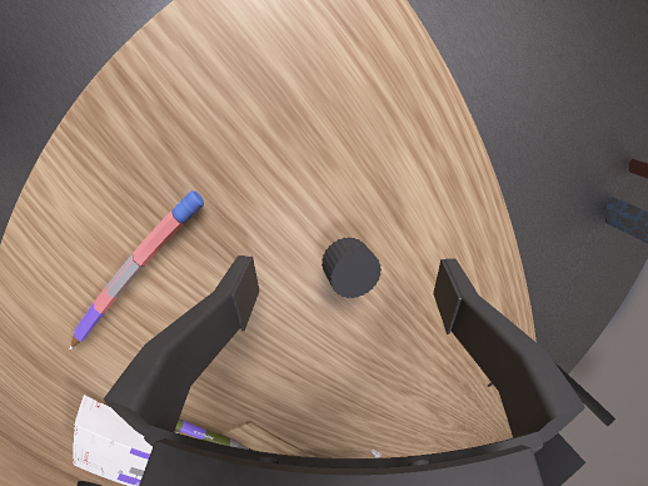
Question: What depth would a depth sensor at the camera report for the cap @ (350, 267), in cm? A rough figure will do. Tell me briefly.
Answer: 15cm from the camera.

Question: What depth does the camera see the pen @ (207, 435) at, in cm? A rough figure will do. Tell me briefly.
Answer: About 19cm from the camera.

Question: closer to camera: pixel (566, 257) or pixel (283, 313)? Answer in a sentence.
Answer: That would be pixel (283, 313).

